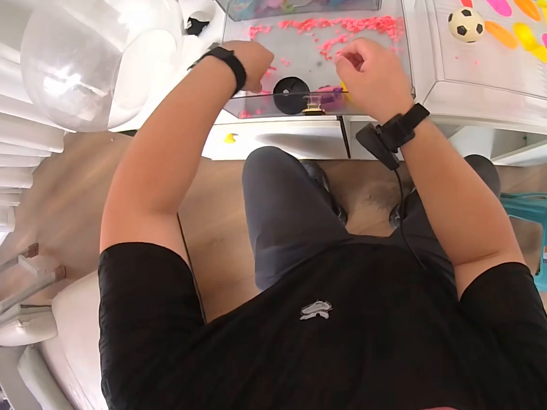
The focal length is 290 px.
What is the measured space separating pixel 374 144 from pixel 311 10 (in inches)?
14.49

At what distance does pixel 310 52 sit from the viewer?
0.53m

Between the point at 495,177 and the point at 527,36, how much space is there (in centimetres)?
37.6

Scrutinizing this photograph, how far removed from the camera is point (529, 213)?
0.66 metres

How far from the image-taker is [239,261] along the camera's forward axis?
1368 millimetres

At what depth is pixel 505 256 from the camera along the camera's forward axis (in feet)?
0.93

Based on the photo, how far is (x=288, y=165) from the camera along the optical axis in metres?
0.70

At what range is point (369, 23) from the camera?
1.609ft

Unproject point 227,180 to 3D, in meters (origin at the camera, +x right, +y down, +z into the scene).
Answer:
(-0.211, -0.112, 1.317)

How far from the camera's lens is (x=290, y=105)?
1.691 ft

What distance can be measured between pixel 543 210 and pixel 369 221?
0.66m

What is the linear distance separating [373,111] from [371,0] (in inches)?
13.83

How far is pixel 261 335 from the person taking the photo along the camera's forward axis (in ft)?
0.86

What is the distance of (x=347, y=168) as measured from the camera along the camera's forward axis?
3.829 feet

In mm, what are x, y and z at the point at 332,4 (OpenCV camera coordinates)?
(115, -427, 509)

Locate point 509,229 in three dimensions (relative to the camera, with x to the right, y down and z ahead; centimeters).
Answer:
(30.0, 3.6, 28.6)
